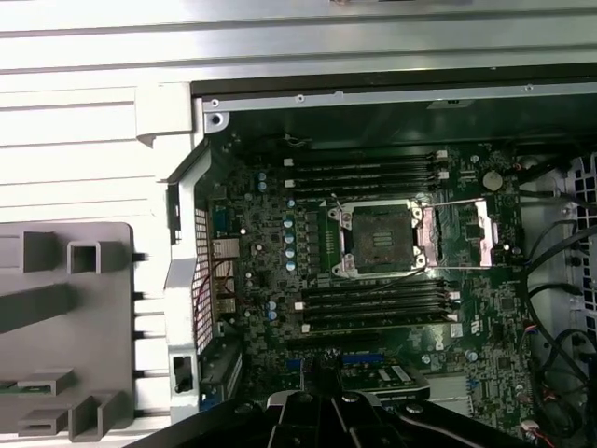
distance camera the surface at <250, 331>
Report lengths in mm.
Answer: Close to 359 millimeters.
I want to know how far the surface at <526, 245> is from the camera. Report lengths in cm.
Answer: Roughly 37.8 centimeters.
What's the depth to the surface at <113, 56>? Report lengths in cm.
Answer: The camera is 38.2 centimeters from the surface at <113, 56>.
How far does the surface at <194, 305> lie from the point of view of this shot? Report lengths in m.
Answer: Close to 0.213 meters.
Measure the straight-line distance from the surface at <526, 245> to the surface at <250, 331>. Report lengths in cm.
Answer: Around 29.5 centimeters.
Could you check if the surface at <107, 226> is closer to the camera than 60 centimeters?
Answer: Yep
